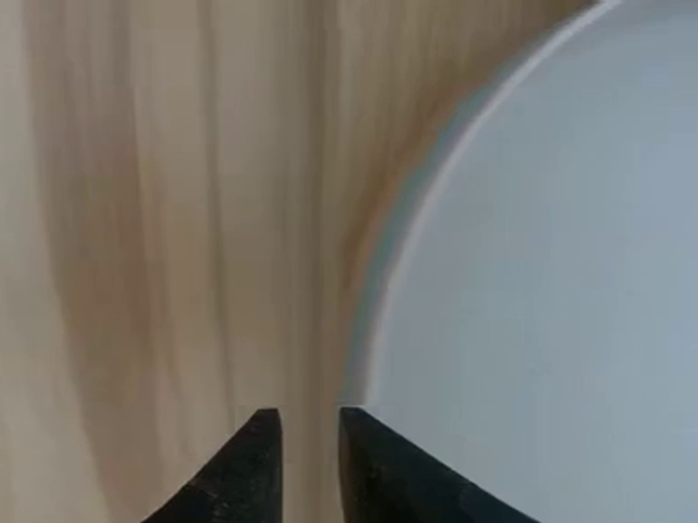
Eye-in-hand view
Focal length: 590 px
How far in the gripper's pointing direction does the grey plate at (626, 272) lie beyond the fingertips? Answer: 97 mm.
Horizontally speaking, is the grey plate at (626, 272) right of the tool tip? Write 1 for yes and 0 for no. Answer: 1
